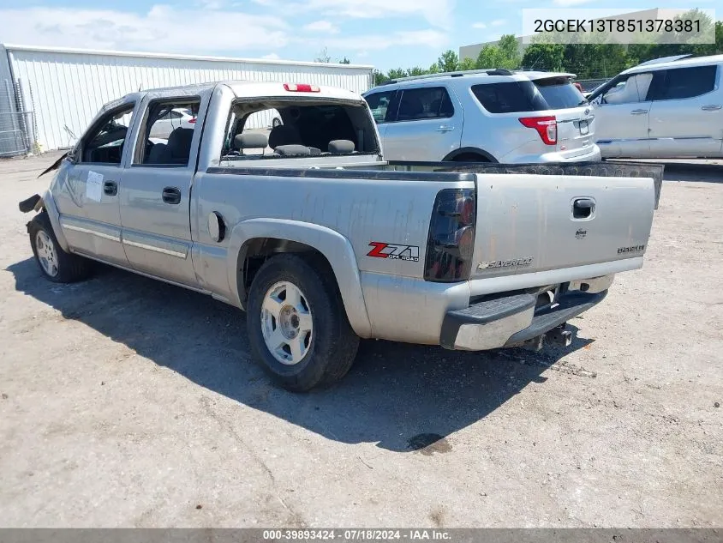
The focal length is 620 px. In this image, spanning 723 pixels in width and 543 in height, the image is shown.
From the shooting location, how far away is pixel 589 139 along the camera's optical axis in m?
8.60

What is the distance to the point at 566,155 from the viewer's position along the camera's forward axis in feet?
26.6

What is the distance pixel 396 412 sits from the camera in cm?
365

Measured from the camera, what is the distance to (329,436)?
3394 mm

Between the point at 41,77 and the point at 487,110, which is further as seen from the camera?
the point at 41,77

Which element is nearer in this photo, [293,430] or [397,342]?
[293,430]

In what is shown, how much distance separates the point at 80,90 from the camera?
22.9m

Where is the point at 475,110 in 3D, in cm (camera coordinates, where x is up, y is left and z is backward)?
(214, -152, -822)

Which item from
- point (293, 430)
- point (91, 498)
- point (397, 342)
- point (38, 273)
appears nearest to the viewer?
point (91, 498)

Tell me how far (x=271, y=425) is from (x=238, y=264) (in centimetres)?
109

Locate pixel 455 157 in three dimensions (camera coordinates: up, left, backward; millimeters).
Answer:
(1567, -1290, -8524)

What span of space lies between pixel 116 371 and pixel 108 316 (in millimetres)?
1225

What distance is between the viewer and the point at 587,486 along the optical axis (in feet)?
9.56

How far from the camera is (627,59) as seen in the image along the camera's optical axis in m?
45.8

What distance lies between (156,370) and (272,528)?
1948 millimetres

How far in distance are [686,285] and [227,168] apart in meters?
4.23

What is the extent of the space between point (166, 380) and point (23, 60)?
21196 millimetres

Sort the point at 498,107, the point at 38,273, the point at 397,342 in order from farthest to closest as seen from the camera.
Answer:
the point at 498,107 → the point at 38,273 → the point at 397,342

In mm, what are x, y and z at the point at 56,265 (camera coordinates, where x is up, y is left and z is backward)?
(60, 3070, -6228)

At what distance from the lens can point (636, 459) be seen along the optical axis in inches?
123

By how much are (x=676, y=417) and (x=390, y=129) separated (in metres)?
6.57

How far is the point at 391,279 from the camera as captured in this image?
3.20m

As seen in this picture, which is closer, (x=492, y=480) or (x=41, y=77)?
(x=492, y=480)
